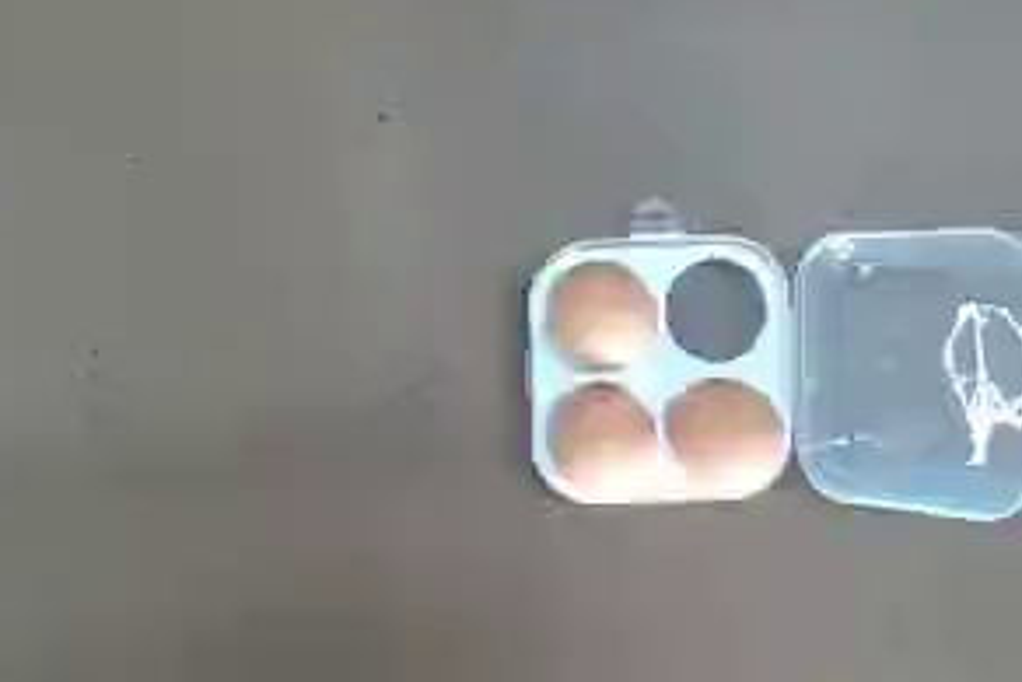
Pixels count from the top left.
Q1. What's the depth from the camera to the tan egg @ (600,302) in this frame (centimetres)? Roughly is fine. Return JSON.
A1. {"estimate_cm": 53}

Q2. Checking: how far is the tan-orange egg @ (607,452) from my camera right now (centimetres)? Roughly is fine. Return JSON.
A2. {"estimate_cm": 52}

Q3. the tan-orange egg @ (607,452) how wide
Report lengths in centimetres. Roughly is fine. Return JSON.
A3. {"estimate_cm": 4}

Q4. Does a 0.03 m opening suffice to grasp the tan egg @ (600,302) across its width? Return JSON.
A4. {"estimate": false}

